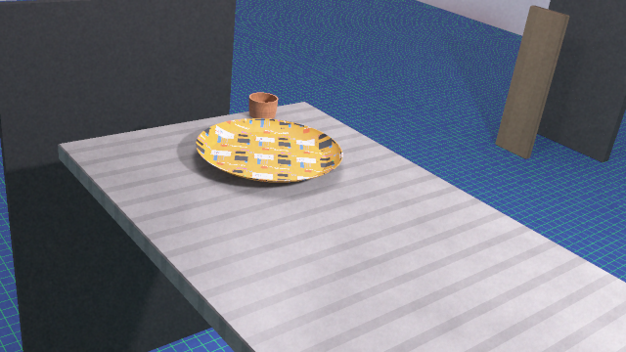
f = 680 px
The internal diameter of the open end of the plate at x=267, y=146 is 25 centimeters.
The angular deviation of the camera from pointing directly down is 63°.
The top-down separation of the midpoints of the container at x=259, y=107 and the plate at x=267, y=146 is 20 centimeters.
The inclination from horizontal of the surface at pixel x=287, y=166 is 0°.
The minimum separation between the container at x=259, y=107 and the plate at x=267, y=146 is 4 centimeters.
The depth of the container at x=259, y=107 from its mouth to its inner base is 3 centimeters.
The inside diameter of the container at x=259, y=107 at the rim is 5 centimeters.
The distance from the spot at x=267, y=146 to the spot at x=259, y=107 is 14 centimeters.
